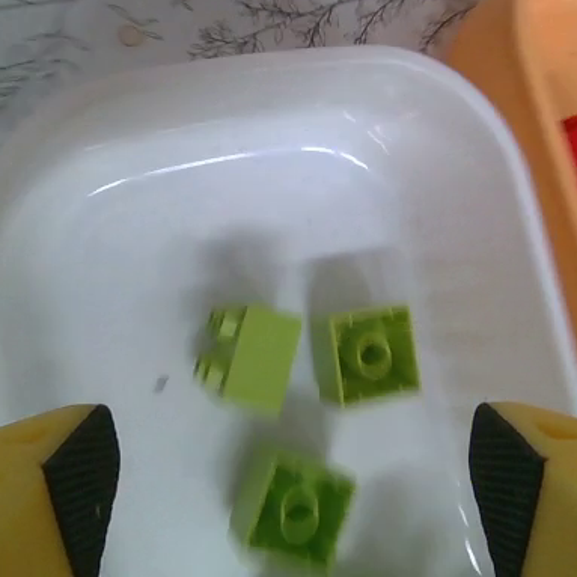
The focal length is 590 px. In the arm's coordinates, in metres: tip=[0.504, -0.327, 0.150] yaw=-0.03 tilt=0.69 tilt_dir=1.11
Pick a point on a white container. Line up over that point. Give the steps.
White container: at (247, 80)
Going straight down, the gripper lands at: (182, 369)
Error right in the picture ~ 0.008 m
Error up in the picture ~ 0.084 m
Picture right, in the arm's axes = (cos(yaw), sin(yaw)) = (cos(-0.03), sin(-0.03)) = (1.000, -0.030)
Picture up, in the arm's axes = (-sin(yaw), cos(yaw)) = (0.030, 1.000)
Move = error right * picture right + error up * picture up = 0.008 * (1.000, -0.030) + 0.084 * (0.030, 1.000) = (0.011, 0.084) m
New position = tip + move = (0.504, -0.327) + (0.011, 0.084) = (0.515, -0.243) m
Distance to move = sqrt(0.011**2 + 0.084**2) = 0.085 m
Lined up before moving (within 0.02 m)? 0.085 >= 0.02, so no
